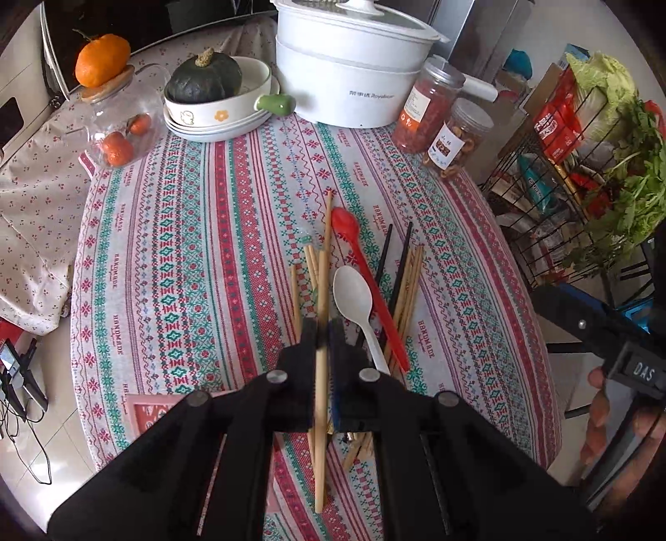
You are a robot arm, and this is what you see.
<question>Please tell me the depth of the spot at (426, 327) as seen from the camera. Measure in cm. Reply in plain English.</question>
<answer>The camera is separated from the spot at (426, 327) by 24.8 cm.</answer>
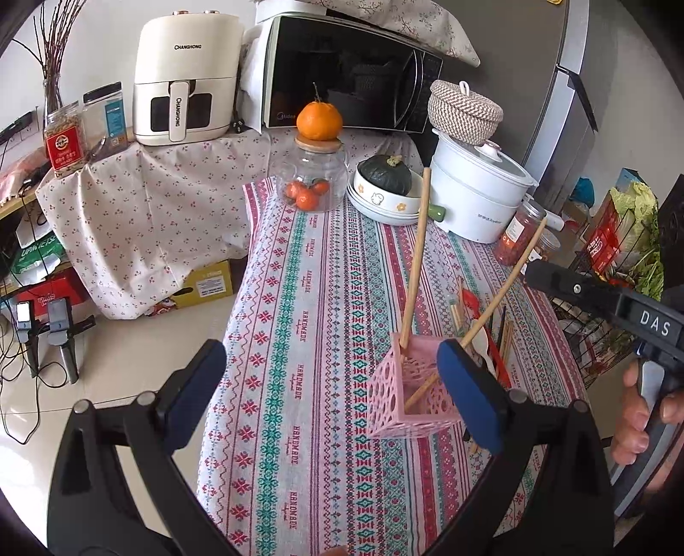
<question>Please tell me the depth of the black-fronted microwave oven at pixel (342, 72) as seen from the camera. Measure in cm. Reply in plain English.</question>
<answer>The camera is separated from the black-fronted microwave oven at pixel (342, 72) by 43.3 cm.</answer>
